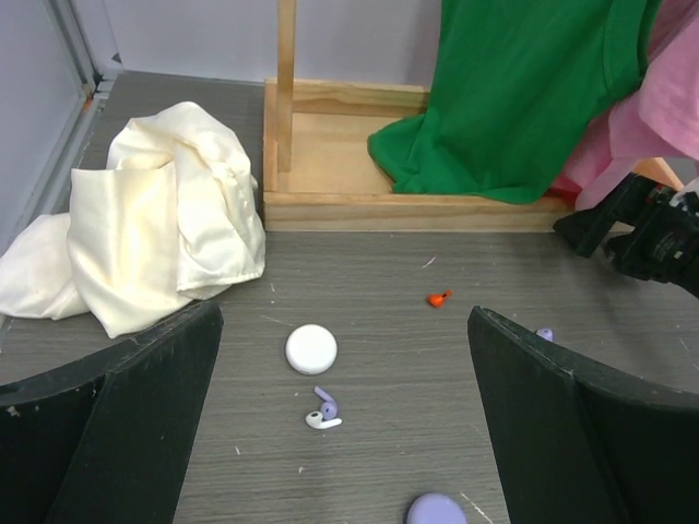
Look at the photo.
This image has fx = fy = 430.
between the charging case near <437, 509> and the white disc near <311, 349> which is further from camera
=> The white disc.
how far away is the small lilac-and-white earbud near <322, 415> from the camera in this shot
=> 0.39 m.
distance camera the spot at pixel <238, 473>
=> 0.36 m.
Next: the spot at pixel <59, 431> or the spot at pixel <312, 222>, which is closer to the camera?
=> The spot at pixel <59, 431>.
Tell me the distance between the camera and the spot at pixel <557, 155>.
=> 0.43 m.
